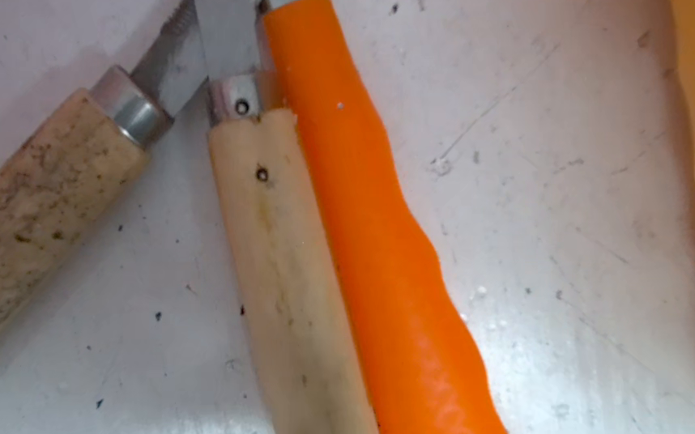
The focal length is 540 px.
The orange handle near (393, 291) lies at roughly 12.6 centimeters from the camera.
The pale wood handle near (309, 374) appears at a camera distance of 11.4 centimeters.
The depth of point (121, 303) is 12.8 centimeters.
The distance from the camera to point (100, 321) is 12.8 centimeters.
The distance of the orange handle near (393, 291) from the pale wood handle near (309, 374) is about 2.6 centimeters.
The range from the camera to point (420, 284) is 12.7 centimeters.
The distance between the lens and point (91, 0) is 12.0 centimeters.
